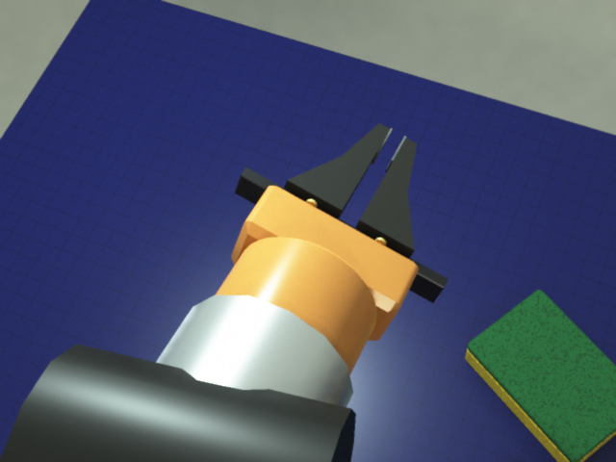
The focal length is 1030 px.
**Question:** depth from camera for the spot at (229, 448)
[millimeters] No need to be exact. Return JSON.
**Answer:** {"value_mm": 325}

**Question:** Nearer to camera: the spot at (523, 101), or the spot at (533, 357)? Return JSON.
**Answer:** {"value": "spot at (533, 357)"}

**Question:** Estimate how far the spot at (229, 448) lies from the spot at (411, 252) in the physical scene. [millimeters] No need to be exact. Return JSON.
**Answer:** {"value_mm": 152}

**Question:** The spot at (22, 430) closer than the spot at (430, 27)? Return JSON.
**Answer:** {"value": true}

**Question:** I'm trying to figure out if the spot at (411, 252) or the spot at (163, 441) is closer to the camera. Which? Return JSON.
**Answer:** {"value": "spot at (163, 441)"}

